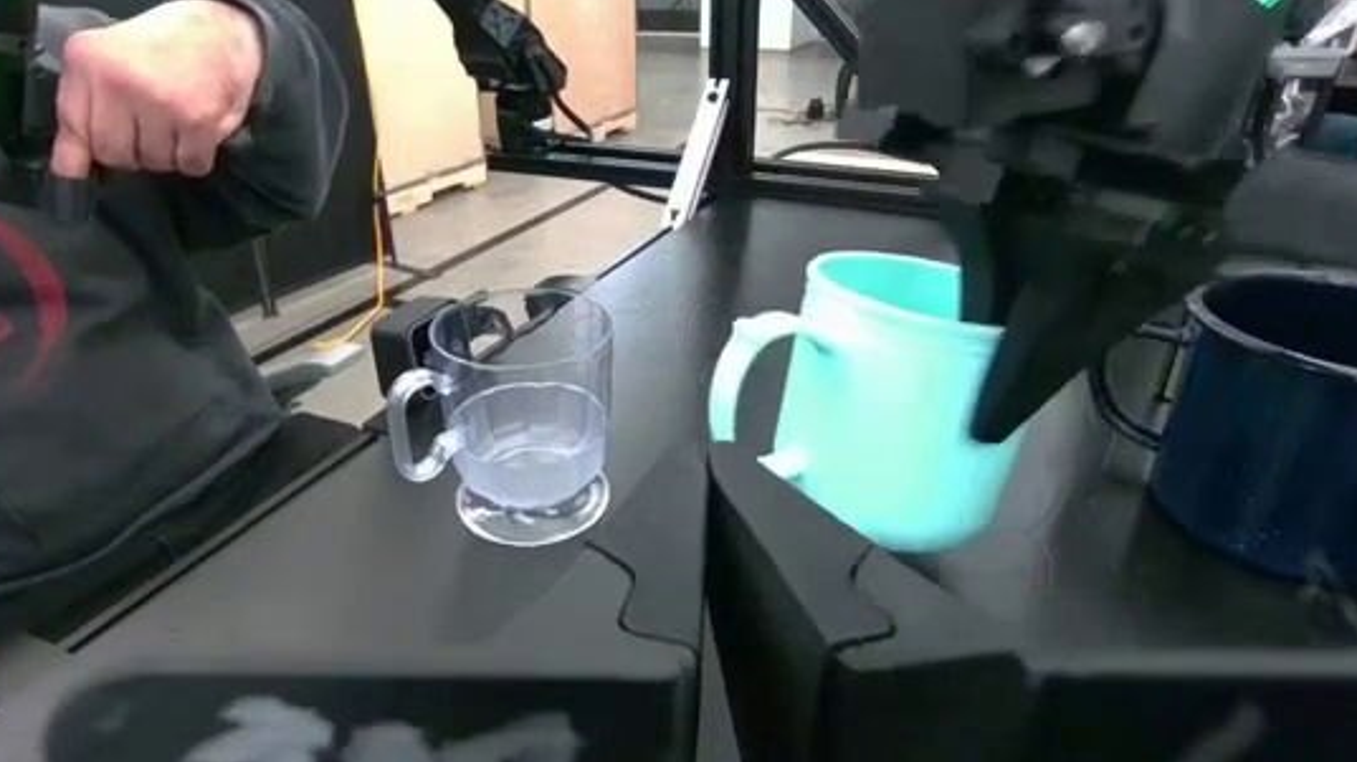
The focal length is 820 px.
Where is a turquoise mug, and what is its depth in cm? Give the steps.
Location: (877, 449)
Endpoints: (772, 312), (1008, 464)
Apparent span = √((1008 - 772)² + (464 - 312)²) = 281 px
Actual span ≈ 9.8 cm
Depth = focal length × actual span / apparent span = 820 × 9.8 / 281 = 28.6 cm
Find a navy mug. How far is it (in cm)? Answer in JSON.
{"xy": [1287, 479], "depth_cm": 29.3}
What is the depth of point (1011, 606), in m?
0.297
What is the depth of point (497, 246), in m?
3.048
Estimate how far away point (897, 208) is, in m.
0.707
